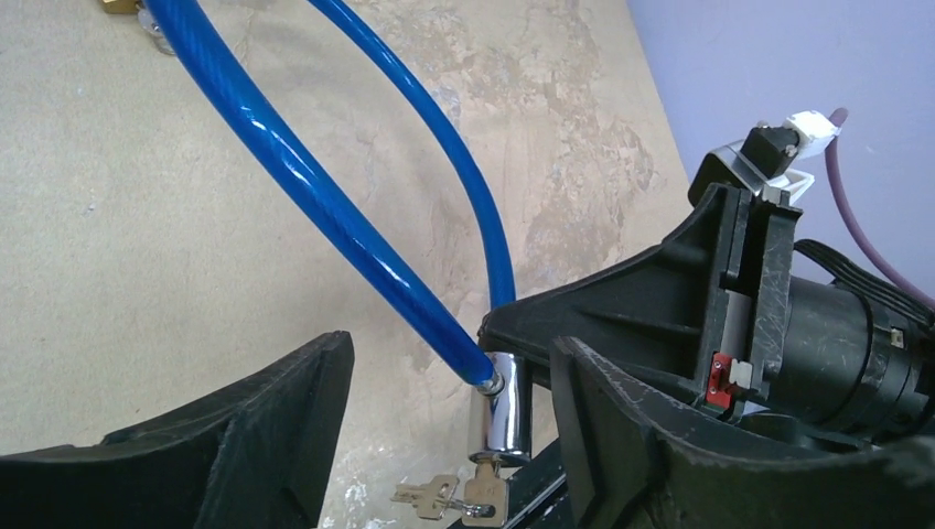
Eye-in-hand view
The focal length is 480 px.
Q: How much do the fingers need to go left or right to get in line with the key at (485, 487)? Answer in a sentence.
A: The horizontal offset in the image from the tool tip to the key at (485, 487) is 1.2 centimetres right.
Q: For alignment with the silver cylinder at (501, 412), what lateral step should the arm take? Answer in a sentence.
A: The lateral move that lines the hand up with the silver cylinder at (501, 412) is 1.8 centimetres right.
